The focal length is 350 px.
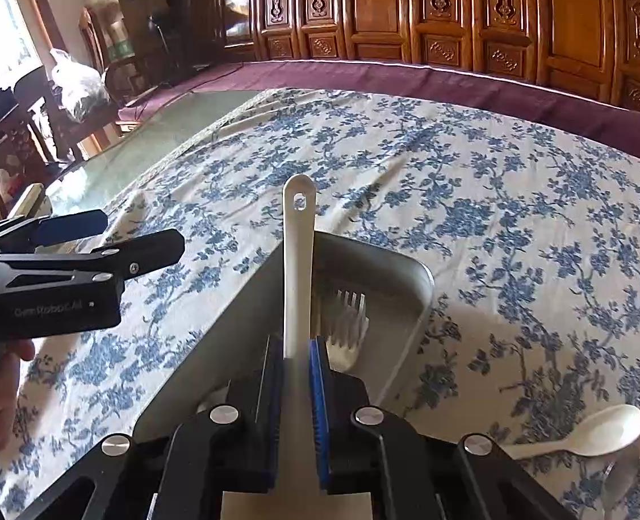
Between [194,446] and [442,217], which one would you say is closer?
[194,446]

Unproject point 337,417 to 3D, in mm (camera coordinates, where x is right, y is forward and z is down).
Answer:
(5, 81, 39)

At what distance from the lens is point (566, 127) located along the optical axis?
64.0cm

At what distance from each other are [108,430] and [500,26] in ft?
4.253

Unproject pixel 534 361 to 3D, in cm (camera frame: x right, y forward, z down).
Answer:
(16.1, 21.8, 7.4)

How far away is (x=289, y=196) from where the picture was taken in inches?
6.59

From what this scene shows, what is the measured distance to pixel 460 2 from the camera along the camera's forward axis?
2.756 ft

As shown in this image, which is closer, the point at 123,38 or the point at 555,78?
the point at 555,78

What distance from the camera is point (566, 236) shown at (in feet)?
0.955

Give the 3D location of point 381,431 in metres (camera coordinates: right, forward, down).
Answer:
(0.015, 0.073, 0.039)

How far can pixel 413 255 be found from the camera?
0.308 metres

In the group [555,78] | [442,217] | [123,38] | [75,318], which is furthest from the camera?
[123,38]

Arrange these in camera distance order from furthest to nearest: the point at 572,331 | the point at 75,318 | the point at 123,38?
the point at 123,38 > the point at 572,331 > the point at 75,318

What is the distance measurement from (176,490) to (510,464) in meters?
0.069

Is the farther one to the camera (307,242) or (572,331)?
(572,331)

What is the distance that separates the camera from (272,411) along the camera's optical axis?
0.082m

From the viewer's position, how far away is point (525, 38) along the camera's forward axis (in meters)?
0.787

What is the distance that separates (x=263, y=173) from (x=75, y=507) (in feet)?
1.438

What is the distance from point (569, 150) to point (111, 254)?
1.781 feet

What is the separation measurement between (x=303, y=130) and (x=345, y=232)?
253 mm

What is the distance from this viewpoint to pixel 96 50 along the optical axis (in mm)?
1312

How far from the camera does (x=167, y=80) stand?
141.4cm

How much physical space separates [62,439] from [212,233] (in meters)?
0.271
